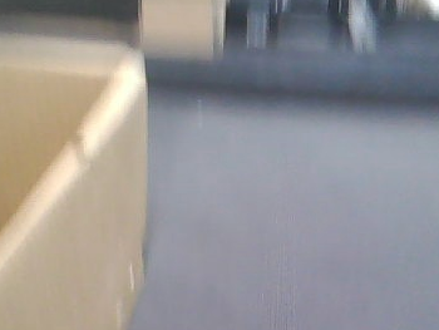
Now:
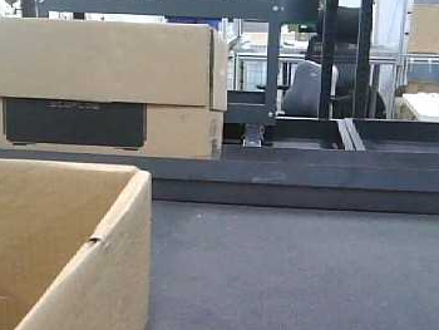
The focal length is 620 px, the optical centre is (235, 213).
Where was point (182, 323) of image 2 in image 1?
[183, 233]
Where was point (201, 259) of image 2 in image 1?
[202, 164]
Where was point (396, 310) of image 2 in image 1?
[408, 222]
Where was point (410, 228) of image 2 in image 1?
[424, 134]
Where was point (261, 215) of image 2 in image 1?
[266, 117]
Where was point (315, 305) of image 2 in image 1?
[322, 216]
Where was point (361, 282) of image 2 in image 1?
[371, 192]
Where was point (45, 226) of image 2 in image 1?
[33, 131]
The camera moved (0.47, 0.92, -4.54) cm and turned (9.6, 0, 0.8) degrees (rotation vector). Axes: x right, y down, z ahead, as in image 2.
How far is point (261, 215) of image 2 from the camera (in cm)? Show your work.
In image 1: (266, 117)
Lens distortion: small
Without the rotation = (266, 117) rotated by (-9.6, 0, -0.8) degrees = (265, 221)
Disparity in y = 221 - 215 = 6 px, too small to triangulate
Depth by eye ≈ 101.5 cm
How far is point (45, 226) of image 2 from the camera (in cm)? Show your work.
In image 1: (33, 131)
Lens distortion: small
Without the rotation = (33, 131) rotated by (-9.6, 0, -0.8) degrees = (34, 238)
Disparity in y = 238 - 226 = 12 px
Pixels from centre = 238 - 213 = 25 px
Depth = (focal length · move down - pixels from centre · move ahead) / disparity = (620 · 0.92 - 25 · (-4.54)) / 12 = (570.4 - (-113.5)) / 12 = 683.9 / 12 = 57.0 cm
